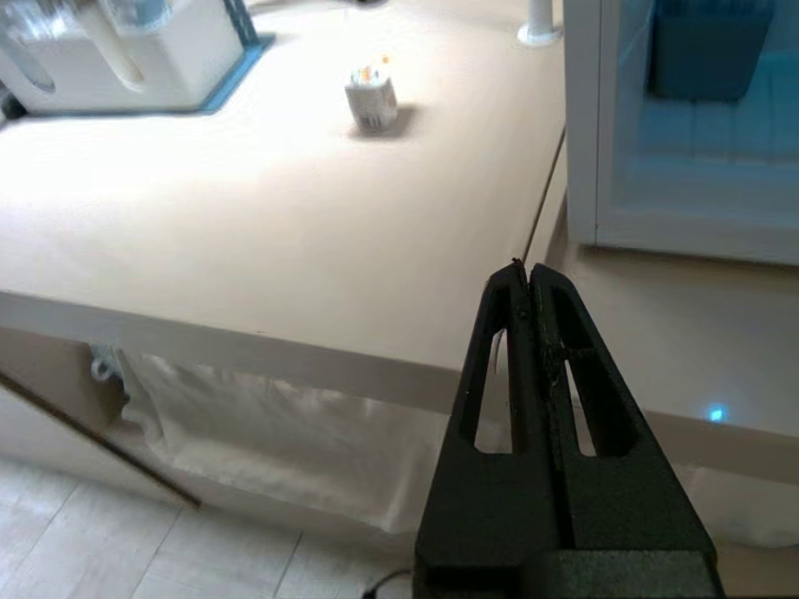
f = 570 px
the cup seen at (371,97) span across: 1.9 in
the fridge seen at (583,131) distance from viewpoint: 14.4 in
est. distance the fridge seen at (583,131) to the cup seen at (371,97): 11.9 in
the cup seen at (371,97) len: 2.8 in
